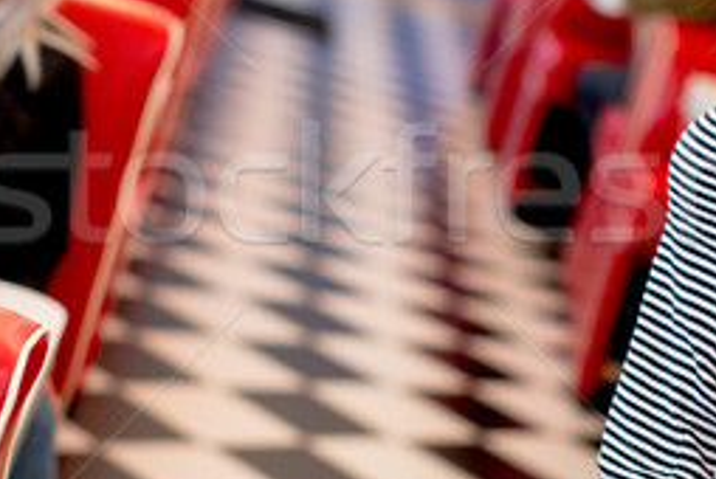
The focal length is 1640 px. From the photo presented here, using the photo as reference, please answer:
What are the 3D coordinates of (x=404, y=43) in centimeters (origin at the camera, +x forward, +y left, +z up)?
(859, -24, 103)

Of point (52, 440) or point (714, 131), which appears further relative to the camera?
point (52, 440)

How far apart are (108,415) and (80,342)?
56cm

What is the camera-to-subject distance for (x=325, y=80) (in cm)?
701

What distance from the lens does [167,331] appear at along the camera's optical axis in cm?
383

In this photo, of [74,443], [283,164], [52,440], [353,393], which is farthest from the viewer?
[283,164]

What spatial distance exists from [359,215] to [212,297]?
133 centimetres

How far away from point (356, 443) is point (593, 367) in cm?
90

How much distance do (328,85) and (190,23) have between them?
3430mm

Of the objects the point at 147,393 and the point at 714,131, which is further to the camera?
the point at 147,393

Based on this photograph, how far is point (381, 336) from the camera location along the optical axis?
4245 millimetres

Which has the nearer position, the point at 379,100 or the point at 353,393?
the point at 353,393

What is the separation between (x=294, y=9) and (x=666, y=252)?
7.26 m

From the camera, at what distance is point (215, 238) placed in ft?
15.4

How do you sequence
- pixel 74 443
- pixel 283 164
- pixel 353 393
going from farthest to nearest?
pixel 283 164
pixel 353 393
pixel 74 443

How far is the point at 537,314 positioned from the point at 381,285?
1.55 feet

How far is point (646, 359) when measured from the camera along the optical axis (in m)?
1.20

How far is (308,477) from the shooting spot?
10.8 ft

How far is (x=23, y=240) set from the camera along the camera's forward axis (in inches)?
91.0

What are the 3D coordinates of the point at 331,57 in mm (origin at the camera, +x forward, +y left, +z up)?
(7571, 124, 840)

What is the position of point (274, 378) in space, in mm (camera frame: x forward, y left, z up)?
(3746, 189, -316)

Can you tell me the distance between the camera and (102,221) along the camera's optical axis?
8.57 ft

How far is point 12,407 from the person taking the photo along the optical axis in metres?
1.10
